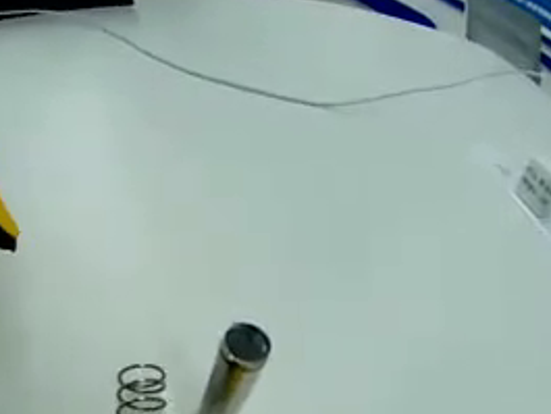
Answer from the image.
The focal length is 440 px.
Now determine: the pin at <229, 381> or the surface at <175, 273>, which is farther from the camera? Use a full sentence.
Between the pin at <229, 381> and the surface at <175, 273>, the object deeper in the scene is the surface at <175, 273>.

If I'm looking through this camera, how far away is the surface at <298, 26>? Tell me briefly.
The surface at <298, 26> is at a depth of 528 mm.

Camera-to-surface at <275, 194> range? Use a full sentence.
The surface at <275, 194> lies at roughly 236 mm from the camera.

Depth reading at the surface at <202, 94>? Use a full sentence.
From the viewpoint of this photo, the surface at <202, 94> is 309 mm away.

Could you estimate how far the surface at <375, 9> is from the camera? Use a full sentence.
The camera sees the surface at <375, 9> at a depth of 2840 mm.

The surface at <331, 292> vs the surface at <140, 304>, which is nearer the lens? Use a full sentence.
Between the surface at <331, 292> and the surface at <140, 304>, the lens is nearest to the surface at <140, 304>.

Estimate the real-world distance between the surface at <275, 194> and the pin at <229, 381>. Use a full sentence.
The straight-line distance between the surface at <275, 194> and the pin at <229, 381> is 148 mm.

